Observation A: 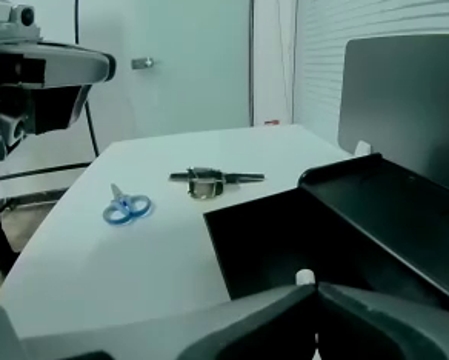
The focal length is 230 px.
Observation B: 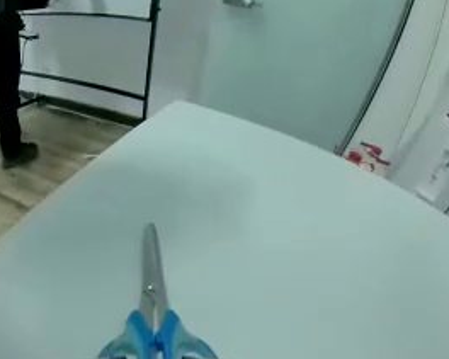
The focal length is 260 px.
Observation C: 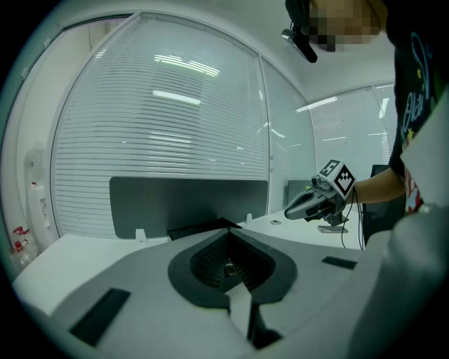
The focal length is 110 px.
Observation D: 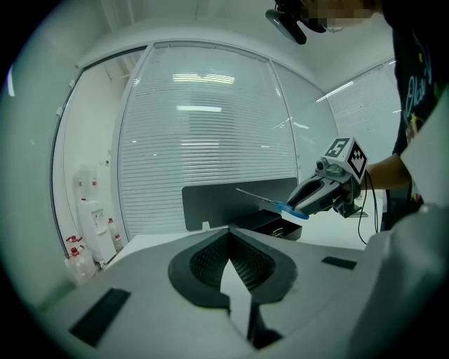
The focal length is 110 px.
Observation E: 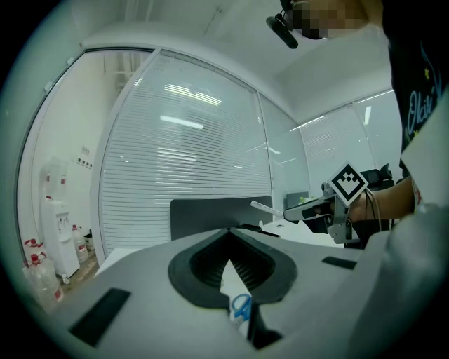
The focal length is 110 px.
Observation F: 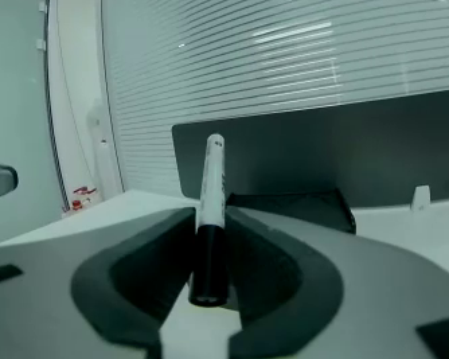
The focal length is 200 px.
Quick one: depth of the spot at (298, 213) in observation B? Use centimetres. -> 28.3 centimeters
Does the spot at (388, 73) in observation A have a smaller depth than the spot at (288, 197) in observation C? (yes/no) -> yes
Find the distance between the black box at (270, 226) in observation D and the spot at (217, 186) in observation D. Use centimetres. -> 33.0 centimeters
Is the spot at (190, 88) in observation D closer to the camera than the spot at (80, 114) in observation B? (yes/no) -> yes
